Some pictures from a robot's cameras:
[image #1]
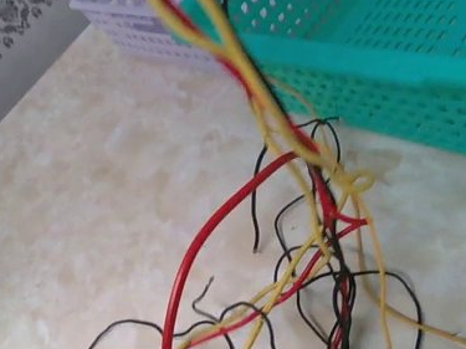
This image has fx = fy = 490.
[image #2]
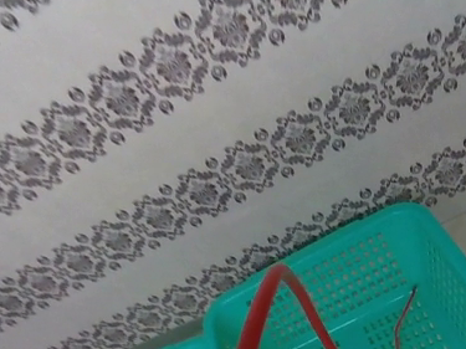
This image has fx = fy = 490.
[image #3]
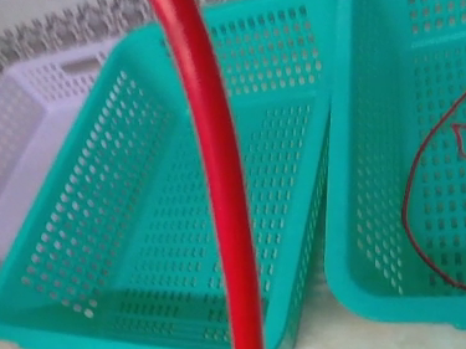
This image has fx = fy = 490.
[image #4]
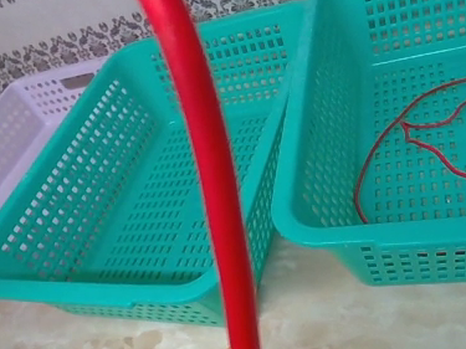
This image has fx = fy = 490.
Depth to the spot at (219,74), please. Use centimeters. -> 57.9
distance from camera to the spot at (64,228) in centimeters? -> 49.1
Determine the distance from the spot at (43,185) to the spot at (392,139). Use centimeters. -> 33.7
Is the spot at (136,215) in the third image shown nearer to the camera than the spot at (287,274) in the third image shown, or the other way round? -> spot at (287,274) in the third image shown
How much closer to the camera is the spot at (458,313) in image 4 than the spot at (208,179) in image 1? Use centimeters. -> 6.4
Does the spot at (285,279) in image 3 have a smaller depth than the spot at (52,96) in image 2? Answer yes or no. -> yes
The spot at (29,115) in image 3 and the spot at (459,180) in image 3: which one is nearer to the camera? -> spot at (459,180) in image 3
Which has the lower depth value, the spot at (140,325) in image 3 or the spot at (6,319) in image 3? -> spot at (6,319) in image 3
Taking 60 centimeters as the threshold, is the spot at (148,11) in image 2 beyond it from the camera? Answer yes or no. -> no
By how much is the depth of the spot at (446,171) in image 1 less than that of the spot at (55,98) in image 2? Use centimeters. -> 16.4
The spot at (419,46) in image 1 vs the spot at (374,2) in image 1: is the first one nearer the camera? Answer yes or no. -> yes
